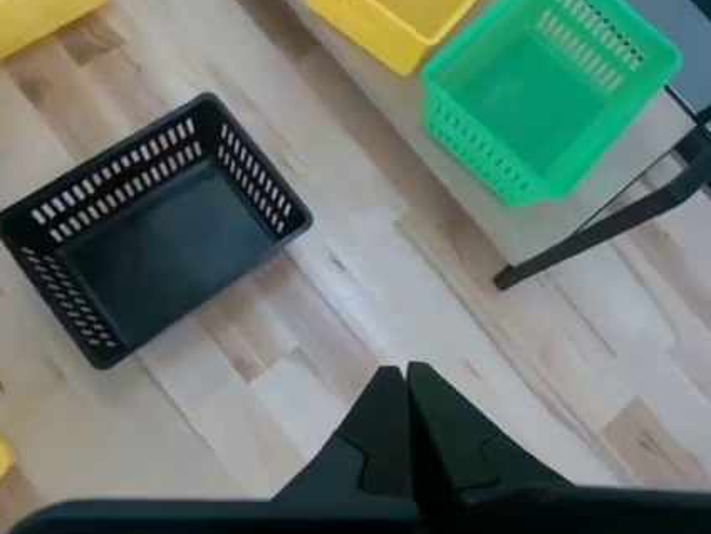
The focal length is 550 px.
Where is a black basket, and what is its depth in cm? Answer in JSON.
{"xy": [151, 219], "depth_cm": 37.8}
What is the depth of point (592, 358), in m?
0.411
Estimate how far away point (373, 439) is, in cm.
7.3
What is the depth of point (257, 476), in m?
0.354
